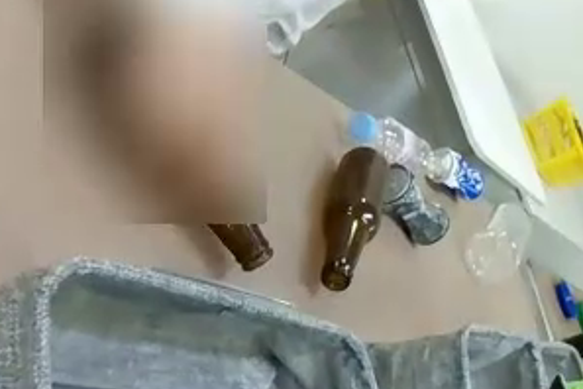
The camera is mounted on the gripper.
1. 8.2 centimeters: is the brown bottle at pixel (356, 189) wider than that?
A: Yes
B: No
B
2. depth of the brown bottle at pixel (356, 189)
A: 102.5 centimeters
B: 66.3 centimeters
C: 245.3 centimeters
D: 158.6 centimeters
B
